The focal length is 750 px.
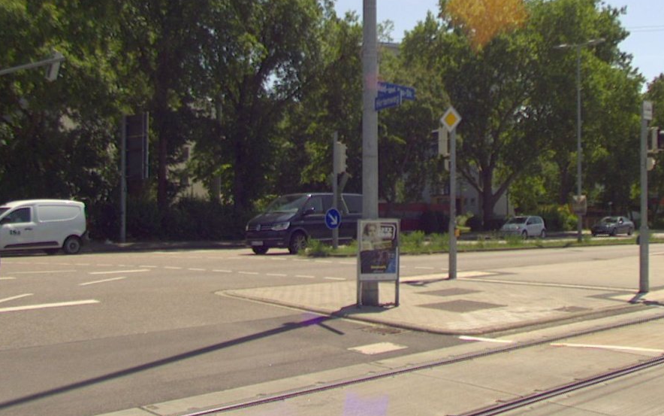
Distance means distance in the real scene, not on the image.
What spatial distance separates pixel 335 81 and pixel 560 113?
73.1 ft

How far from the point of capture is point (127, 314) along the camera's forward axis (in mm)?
10036

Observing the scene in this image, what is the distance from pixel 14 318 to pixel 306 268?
913cm

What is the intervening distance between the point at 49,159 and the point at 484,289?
23.5 meters

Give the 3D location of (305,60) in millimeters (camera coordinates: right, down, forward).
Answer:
(-1298, -7041, 36730)

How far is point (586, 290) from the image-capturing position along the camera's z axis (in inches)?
553

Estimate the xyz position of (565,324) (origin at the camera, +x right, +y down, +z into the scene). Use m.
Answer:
(3.17, 1.53, 10.20)

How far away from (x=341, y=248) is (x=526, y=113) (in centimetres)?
4165

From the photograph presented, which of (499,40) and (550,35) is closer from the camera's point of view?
(499,40)

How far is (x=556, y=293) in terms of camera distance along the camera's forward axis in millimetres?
13514

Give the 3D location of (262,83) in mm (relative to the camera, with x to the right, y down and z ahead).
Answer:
(-3625, -6293, 39045)

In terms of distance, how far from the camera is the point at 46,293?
39.6 ft

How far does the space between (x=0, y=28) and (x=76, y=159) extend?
24.2 feet

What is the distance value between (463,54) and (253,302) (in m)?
44.8

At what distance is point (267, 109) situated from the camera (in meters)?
39.3

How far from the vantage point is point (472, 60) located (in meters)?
51.8

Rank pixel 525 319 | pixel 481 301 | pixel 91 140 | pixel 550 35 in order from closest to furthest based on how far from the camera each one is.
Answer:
pixel 525 319 < pixel 481 301 < pixel 91 140 < pixel 550 35

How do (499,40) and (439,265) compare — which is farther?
(499,40)

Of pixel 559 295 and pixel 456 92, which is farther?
pixel 456 92

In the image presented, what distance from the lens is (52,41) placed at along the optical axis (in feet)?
91.6

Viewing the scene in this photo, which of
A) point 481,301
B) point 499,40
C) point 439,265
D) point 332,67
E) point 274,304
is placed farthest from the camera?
point 499,40

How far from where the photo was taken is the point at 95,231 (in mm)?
25318

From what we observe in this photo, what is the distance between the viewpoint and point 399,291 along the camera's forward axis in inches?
520
